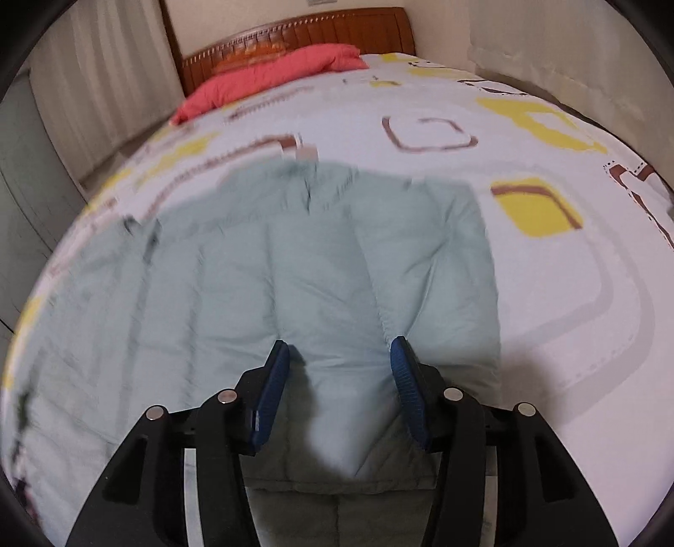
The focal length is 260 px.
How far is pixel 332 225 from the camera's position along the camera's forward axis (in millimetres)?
168

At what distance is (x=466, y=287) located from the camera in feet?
0.416

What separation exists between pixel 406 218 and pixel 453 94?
0.478 meters

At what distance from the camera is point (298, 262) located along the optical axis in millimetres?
153

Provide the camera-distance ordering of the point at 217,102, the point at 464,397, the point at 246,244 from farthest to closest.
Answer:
1. the point at 217,102
2. the point at 246,244
3. the point at 464,397

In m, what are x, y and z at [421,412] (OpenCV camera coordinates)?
(0.025, 0.040, 0.071)

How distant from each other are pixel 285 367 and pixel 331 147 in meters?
0.262

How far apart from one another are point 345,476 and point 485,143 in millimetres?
338

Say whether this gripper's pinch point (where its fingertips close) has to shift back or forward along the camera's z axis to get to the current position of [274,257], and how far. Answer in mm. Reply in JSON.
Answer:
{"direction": "forward", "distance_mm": 30}

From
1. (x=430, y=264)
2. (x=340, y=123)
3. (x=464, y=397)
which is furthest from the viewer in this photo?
(x=340, y=123)

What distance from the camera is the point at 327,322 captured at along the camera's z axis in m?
0.128

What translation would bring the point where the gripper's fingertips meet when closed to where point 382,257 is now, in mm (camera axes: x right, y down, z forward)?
(22, -52, 17)

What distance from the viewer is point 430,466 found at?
3.31 inches

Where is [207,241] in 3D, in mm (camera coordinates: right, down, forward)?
(-105, -33, 182)

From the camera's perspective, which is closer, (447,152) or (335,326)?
(335,326)

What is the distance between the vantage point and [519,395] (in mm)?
97

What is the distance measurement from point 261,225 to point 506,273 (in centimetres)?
17.1

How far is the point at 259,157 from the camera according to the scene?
0.301 m

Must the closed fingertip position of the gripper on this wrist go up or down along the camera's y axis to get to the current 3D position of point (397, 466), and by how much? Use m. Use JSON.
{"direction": "down", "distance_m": 0.039}

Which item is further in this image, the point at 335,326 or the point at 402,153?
the point at 402,153

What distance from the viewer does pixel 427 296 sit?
0.423 feet

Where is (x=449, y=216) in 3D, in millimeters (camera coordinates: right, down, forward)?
(71, -45, 157)

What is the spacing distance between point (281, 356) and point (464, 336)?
0.085 meters

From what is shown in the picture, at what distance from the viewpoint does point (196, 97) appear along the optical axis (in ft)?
2.636

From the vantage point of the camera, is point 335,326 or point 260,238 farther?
point 260,238

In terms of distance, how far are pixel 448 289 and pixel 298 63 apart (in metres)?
1.097

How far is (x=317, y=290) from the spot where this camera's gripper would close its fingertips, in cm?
3.7
